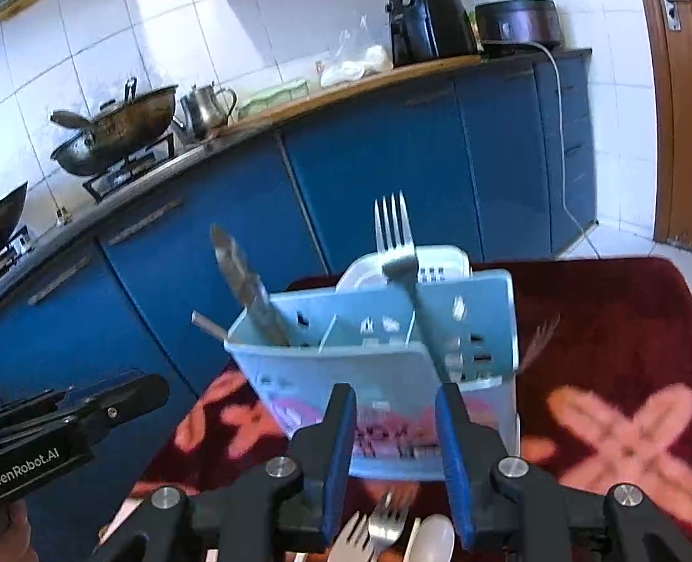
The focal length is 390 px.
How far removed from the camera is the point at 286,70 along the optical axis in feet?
3.641

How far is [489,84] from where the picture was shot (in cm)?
89.8

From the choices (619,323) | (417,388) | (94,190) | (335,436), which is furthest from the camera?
(94,190)

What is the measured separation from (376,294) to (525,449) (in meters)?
0.167

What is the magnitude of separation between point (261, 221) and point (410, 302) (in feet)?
1.706

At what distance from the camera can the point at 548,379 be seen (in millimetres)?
304

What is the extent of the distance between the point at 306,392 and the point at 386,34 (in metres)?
1.136

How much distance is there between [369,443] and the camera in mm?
260

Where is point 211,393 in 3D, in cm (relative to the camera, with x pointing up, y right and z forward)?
(-13.5, -16.8, 44.1)

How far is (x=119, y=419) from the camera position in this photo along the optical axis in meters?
0.157

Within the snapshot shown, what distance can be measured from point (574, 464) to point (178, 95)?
3.986 feet

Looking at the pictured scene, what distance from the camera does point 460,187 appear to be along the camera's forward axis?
955mm

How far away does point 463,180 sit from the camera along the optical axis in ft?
3.124

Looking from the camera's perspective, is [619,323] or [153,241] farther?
[153,241]

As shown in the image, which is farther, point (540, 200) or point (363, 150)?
point (540, 200)

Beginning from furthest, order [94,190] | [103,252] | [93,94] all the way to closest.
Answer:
[93,94], [94,190], [103,252]

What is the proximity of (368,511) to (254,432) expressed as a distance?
6.25 inches

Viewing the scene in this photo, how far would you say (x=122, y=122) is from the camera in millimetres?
629

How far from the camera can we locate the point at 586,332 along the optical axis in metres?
0.330

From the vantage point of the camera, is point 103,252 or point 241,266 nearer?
point 241,266

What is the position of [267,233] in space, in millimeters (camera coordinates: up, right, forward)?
(91, -152, 733)

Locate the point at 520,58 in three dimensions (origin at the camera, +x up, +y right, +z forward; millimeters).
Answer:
(650, 476, 894)

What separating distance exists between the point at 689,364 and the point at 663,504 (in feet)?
0.495
